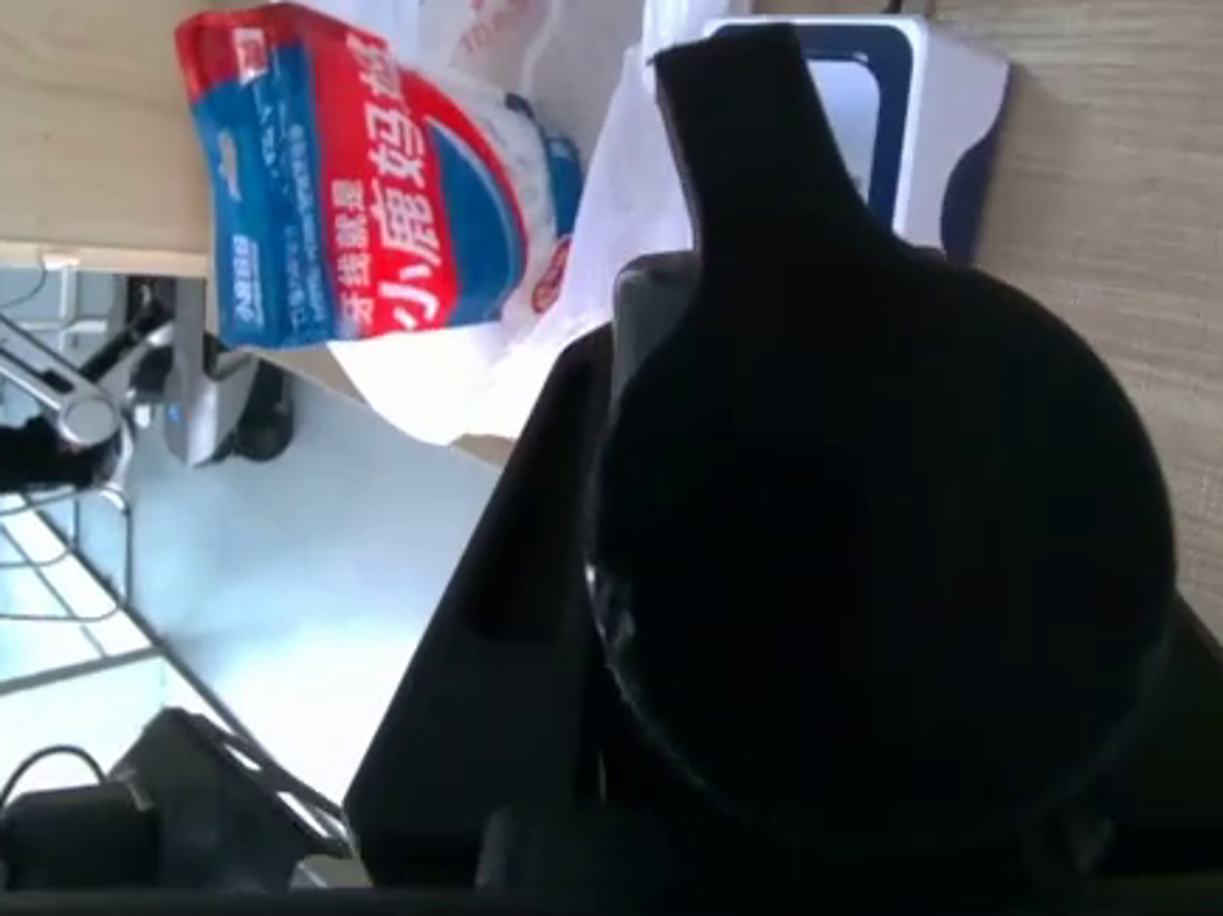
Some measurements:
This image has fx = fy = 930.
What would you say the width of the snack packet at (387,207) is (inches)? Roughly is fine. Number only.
7
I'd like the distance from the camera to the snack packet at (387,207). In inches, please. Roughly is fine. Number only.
16
